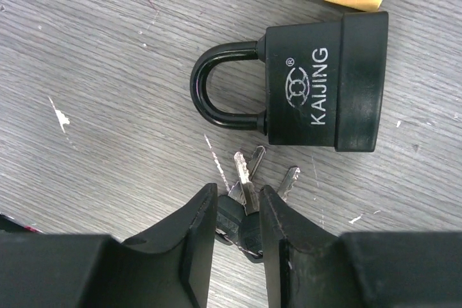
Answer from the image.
> Hey, which is nearer the camera, the key seen at [250, 244] or the black padlock seen at [324, 57]?
The black padlock
